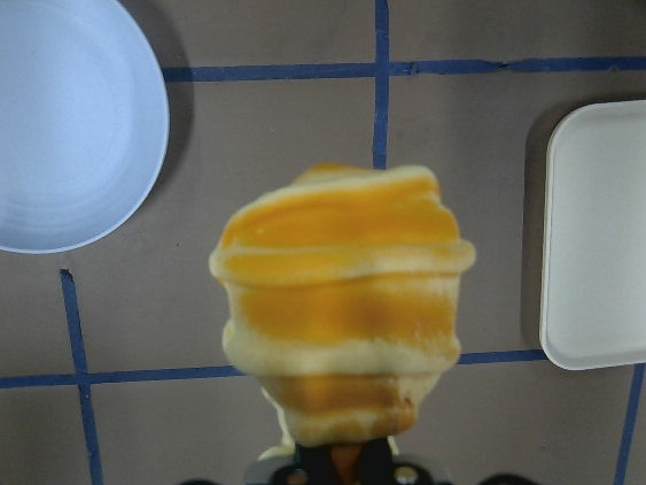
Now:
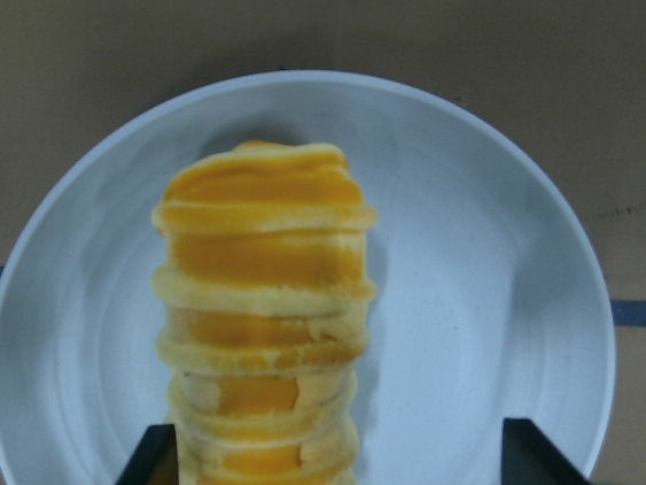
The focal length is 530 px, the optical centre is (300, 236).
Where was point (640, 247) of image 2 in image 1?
[197, 36]
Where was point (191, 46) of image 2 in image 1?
out of view
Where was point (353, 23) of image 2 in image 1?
out of view
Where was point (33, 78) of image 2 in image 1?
out of view
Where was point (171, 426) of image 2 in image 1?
on the gripper
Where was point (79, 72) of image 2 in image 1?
out of view
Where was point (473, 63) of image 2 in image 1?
out of view
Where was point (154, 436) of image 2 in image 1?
on the gripper
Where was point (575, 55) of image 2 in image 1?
out of view
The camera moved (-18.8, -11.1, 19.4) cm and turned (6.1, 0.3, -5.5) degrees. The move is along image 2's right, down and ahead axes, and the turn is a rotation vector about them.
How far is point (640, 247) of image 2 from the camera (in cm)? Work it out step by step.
Same point in image 1: (197, 36)
Lens distortion: small
Corrected for the turn = (197, 36) rotated by (-6.1, -0.3, 5.5) degrees = (214, 89)
Disparity in x = 214 − 640 = -426 px
Pixels from centre = 214 − 300 = -86 px
Depth = (focal length × move right − pixels from centre × move ahead) ÷ disparity = (530 × (-18.8) − (-86) × 19.4) ÷ (-426) = (-9964 − (-1668.4)) ÷ (-426) = -8295.6 ÷ (-426) = 19.5 cm
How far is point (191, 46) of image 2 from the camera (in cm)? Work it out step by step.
Same point in image 1: out of view, so can't triangulate
Depth by eye ≈ 17.6 cm
